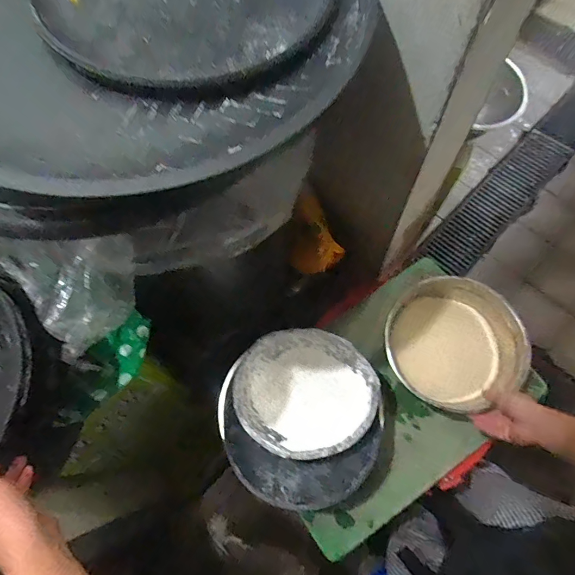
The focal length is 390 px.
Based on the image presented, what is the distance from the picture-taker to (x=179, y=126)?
33.2 cm

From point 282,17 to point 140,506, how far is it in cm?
107.9

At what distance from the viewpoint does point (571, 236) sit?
166.7 cm

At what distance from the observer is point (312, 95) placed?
0.329m

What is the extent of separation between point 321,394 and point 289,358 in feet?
0.346

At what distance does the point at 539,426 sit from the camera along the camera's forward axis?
1.944ft

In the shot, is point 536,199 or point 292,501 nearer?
point 292,501

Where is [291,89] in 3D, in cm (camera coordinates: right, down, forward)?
(0.4, -17.5, 34.5)

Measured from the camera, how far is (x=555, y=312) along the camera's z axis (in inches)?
64.99

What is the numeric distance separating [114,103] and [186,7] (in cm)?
12.6

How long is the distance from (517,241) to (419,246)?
0.427 metres

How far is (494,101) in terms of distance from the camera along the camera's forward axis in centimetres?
125.5

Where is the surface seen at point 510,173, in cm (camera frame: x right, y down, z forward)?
(102.2, -52.4, 178.6)

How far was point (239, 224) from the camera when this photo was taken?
1.446 feet

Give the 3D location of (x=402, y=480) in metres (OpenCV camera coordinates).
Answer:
(0.241, 0.404, 0.815)

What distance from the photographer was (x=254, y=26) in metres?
0.370

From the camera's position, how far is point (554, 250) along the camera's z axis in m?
1.665

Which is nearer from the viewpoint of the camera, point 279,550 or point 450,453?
point 450,453

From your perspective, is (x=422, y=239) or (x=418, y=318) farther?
(x=422, y=239)

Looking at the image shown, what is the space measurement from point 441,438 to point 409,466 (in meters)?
0.090

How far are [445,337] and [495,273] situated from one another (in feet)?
3.273

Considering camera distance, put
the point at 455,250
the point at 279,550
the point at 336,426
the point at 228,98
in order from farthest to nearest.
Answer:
1. the point at 455,250
2. the point at 279,550
3. the point at 336,426
4. the point at 228,98

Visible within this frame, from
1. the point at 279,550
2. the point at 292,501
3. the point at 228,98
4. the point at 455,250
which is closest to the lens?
the point at 228,98
